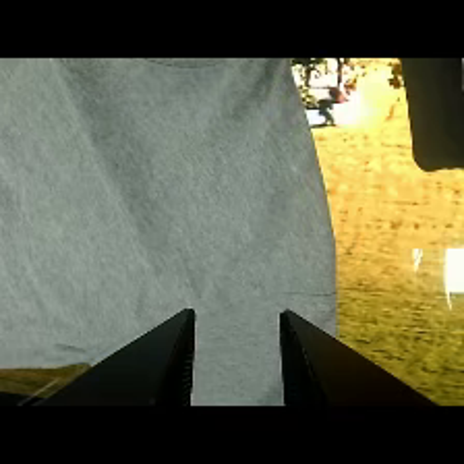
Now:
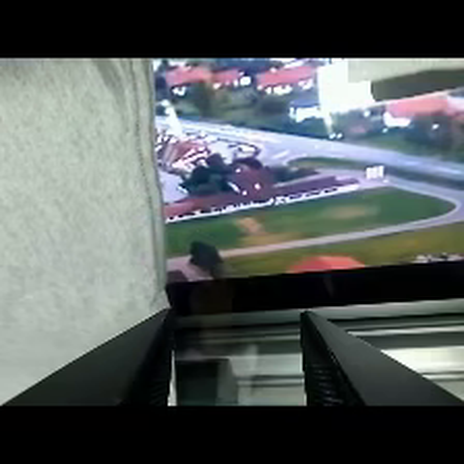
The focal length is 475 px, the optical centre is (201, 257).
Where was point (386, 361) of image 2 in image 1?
on the gripper
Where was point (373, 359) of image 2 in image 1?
on the gripper
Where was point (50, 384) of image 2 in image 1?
on the gripper
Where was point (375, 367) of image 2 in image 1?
on the gripper
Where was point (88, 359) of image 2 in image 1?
on the gripper
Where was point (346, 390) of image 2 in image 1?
on the gripper
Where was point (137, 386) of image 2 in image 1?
on the gripper
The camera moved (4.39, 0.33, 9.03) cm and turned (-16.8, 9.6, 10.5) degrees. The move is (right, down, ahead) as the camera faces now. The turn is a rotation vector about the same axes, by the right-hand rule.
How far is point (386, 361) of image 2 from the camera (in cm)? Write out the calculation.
In image 1: it moves with the camera, so can't triangulate
Depth ≈ 12.6 cm
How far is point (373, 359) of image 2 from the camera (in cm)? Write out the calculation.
In image 1: it moves with the camera, so can't triangulate
Depth ≈ 12.9 cm
